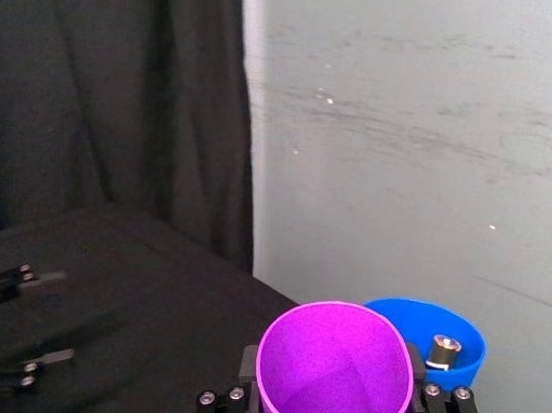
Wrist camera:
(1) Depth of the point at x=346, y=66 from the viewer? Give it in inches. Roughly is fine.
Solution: I'd estimate 29in.
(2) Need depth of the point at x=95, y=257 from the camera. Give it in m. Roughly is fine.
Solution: 0.64m from the camera.
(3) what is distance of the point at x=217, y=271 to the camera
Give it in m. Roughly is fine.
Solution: Maybe 0.60m.
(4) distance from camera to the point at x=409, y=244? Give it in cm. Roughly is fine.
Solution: Its depth is about 73cm.
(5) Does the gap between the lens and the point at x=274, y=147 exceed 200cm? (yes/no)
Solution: no
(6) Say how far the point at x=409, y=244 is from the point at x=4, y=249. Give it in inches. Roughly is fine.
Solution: About 26in.
